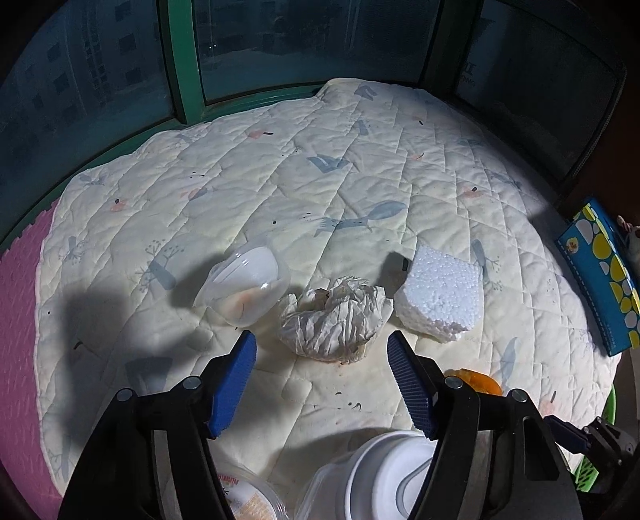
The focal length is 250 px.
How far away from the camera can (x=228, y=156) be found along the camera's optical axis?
0.869ft

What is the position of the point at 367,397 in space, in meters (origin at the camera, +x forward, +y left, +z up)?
(0.148, -0.032, -0.084)

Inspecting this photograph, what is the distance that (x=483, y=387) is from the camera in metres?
0.132

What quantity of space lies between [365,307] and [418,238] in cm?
12.8

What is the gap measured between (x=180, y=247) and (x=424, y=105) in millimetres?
517

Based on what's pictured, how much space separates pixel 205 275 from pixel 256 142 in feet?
0.652

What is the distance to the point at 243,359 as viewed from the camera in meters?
0.098

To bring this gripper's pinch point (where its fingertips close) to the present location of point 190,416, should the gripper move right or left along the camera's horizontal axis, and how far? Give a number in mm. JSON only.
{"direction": "left", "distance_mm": 38}

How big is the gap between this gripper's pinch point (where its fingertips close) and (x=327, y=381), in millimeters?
44

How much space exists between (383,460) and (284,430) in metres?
0.067

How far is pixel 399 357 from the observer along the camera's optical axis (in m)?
0.103

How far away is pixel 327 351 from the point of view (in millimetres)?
124

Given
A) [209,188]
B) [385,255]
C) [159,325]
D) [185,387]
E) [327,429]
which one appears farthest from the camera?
[209,188]

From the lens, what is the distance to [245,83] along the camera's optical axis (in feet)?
1.111

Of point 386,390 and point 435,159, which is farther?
point 435,159

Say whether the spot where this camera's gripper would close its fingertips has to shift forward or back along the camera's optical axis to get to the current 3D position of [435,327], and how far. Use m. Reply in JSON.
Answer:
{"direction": "forward", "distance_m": 0.028}

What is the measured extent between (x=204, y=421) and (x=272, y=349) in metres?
0.100

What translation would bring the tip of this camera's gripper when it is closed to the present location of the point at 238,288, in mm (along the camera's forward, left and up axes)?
(4, 46, 26)

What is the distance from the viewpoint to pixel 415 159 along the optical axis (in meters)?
0.289

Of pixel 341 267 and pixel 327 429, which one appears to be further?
pixel 341 267

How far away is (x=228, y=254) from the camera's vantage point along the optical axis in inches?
7.72

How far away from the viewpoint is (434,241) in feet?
0.716

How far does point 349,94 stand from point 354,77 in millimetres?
119

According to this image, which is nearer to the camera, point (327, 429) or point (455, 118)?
point (327, 429)

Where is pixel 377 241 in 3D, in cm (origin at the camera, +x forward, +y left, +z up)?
(21.3, -5.2, 2.7)

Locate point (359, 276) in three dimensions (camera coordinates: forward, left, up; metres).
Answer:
(0.194, -0.032, -0.004)

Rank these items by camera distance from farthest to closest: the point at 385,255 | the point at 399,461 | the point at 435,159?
the point at 435,159 → the point at 385,255 → the point at 399,461
